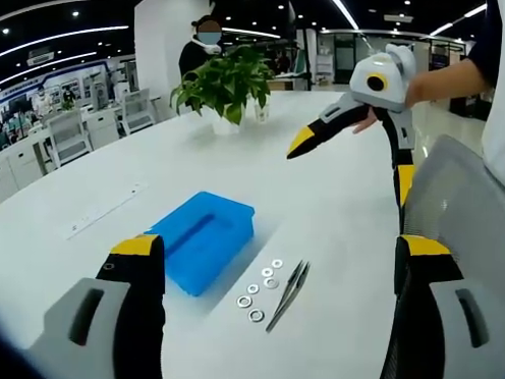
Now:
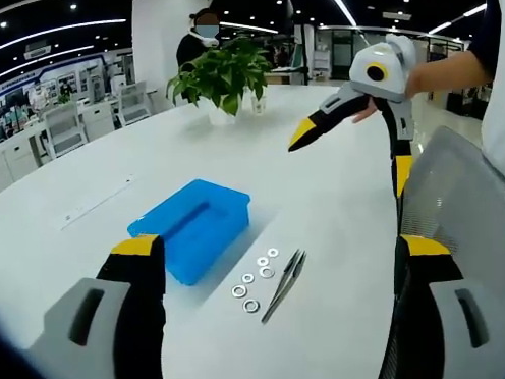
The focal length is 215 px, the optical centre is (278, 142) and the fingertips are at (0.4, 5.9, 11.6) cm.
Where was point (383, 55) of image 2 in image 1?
[383, 65]
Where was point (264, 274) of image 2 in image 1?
[268, 285]
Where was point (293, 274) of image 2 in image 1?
[297, 284]
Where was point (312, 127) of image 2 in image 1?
[310, 136]
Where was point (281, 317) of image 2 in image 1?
[285, 326]
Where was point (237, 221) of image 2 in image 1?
[242, 232]
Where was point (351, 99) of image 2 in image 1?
[351, 109]
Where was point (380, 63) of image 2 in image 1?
[380, 73]
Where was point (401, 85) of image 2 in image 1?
[401, 94]
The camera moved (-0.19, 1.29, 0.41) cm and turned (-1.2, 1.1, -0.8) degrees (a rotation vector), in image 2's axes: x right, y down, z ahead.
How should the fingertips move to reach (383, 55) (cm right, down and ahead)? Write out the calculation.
In image 1: (383, 65)
Lens distortion: too large to triangulate
Depth ≈ 21.9 cm
Right of the camera ≈ 12.5 cm
Down from the camera ≈ -10.3 cm
From the fingertips = (right, down, depth) − fingertips = (12.5, -10.3, 21.9) − (0.4, 5.9, 11.6) = (12.1, -16.2, 10.3) cm
Between the fingers? no
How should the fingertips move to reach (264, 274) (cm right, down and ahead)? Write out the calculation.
In image 1: (268, 285)
Lens distortion: too large to triangulate
Depth ≈ 23.9 cm
Right of the camera ≈ -1.8 cm
Down from the camera ≈ 17.0 cm
From the fingertips = (right, down, depth) − fingertips = (-1.8, 17.0, 23.9) − (0.4, 5.9, 11.6) = (-2.2, 11.1, 12.3) cm
Between the fingers? no
